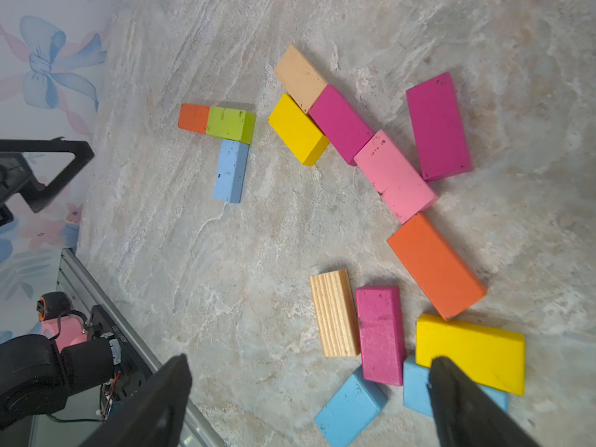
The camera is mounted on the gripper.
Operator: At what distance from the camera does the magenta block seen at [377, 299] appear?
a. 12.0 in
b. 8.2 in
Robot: b
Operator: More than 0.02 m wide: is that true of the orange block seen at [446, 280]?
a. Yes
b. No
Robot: a
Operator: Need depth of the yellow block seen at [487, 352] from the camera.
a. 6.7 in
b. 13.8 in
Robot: a
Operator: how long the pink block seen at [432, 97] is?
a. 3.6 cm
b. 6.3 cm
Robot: b
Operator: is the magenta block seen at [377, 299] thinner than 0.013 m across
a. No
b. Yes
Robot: a
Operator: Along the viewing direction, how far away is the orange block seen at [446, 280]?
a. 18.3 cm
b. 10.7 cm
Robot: a
